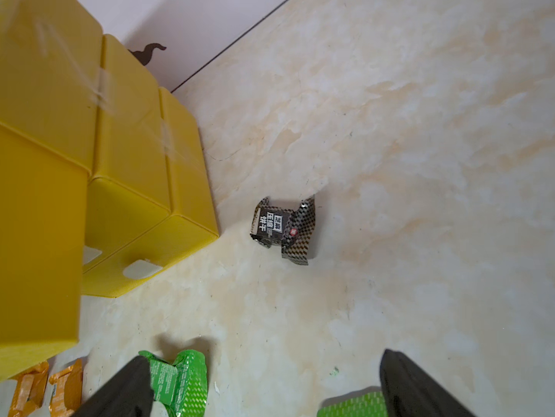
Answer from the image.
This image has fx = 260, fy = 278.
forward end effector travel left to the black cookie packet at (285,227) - 16 centimetres
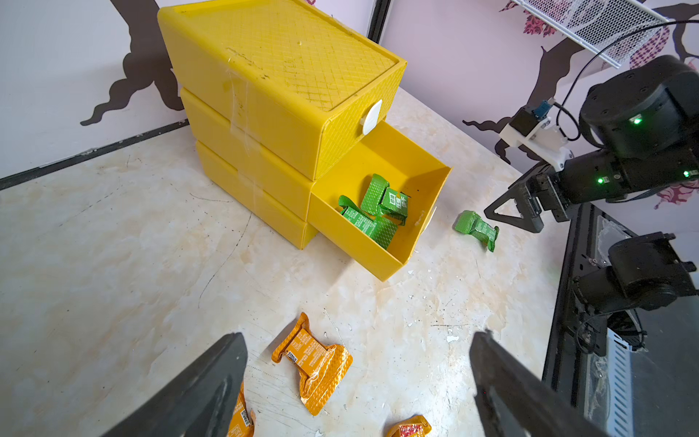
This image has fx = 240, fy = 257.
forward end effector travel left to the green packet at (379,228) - 21 centimetres
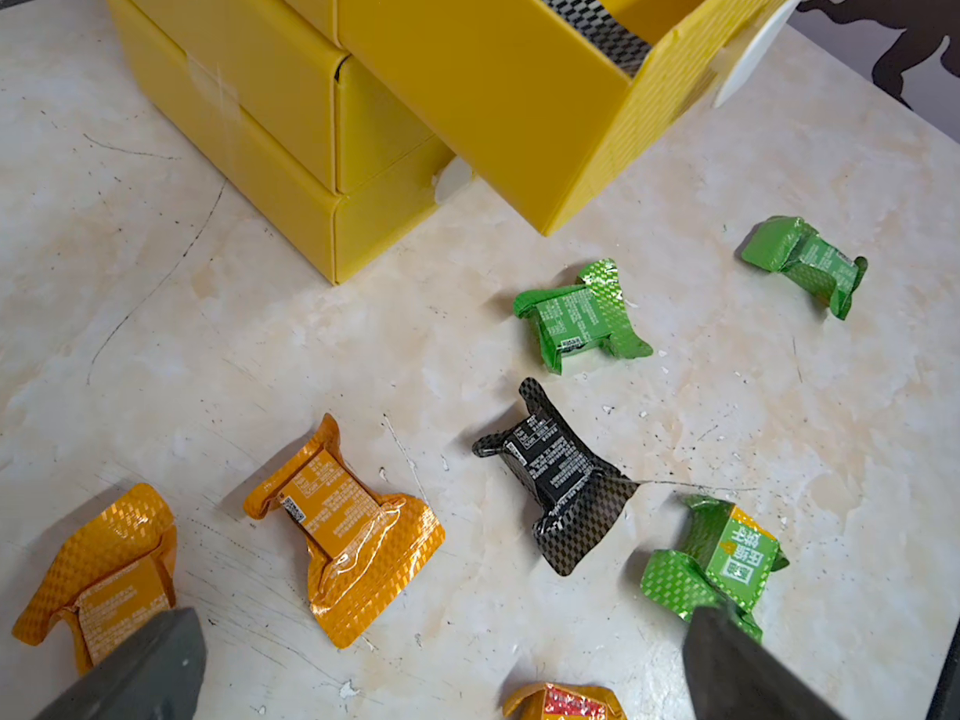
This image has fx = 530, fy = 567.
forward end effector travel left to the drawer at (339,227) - 21 centimetres
